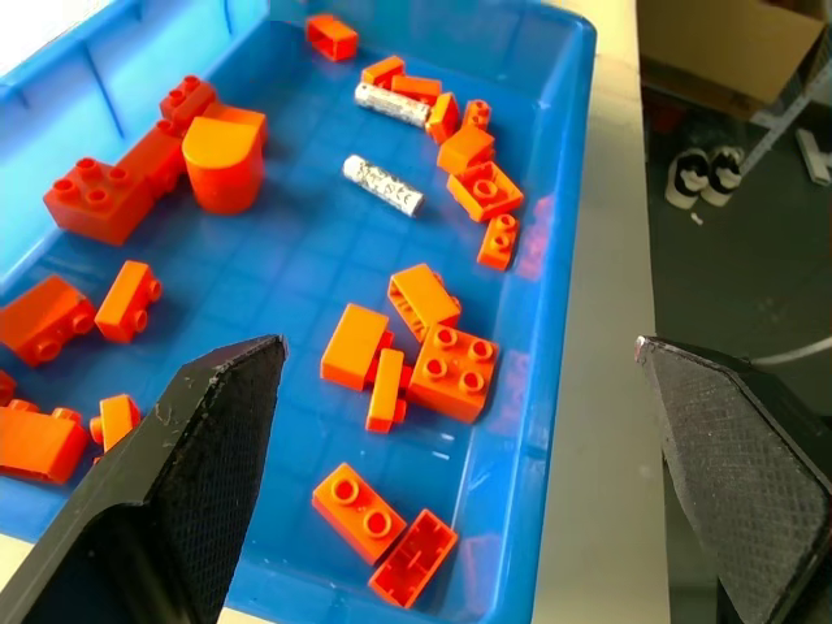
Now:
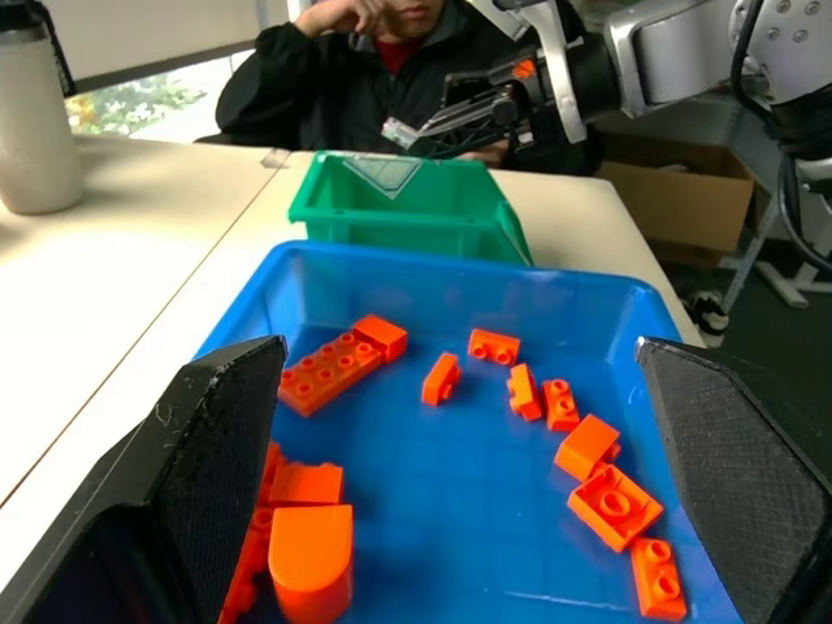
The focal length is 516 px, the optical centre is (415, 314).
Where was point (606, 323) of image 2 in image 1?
[545, 62]
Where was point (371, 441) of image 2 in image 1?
[300, 113]
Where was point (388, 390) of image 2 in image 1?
[328, 82]
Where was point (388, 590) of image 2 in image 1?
[282, 205]
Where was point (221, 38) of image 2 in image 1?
out of view
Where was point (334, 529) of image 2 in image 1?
[239, 136]
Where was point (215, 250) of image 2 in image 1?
out of view
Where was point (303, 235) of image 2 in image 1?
out of view
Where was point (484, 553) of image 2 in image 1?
[367, 200]
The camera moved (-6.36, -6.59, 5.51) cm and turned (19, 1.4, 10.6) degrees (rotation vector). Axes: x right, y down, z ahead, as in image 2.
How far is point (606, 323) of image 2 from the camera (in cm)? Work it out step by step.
In image 1: (545, 62)
Lens distortion: small
With the camera's turn undone = (545, 62) rotated by (-19, -1.4, -10.6) degrees = (491, 234)
Parallax in x = 491 - 606 = -115 px
Pixels from centre = 491 - 415 = 76 px
Depth = (focal length * move right - pixels from centre * move ahead) / parallax = (516 * (-6.36) - 76 * 5.51) / (-115) = (-3281.76 - 418.76) / (-115) = -3700.52 / (-115) = 32.2 cm
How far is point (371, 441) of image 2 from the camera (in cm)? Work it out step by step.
In image 1: (300, 113)
Lens distortion: small
With the camera's turn undone = (300, 113) rotated by (-19, -1.4, -10.6) degrees = (276, 316)
Parallax in y = 316 - 441 = -125 px
Pixels from centre = 316 - 314 = 2 px
Depth = (focal length * move down - pixels from centre * move ahead) / parallax = (516 * (-6.59) - 2 * 5.51) / (-125) = (-3400.44 - 11.02) / (-125) = -3411.46 / (-125) = 27.3 cm
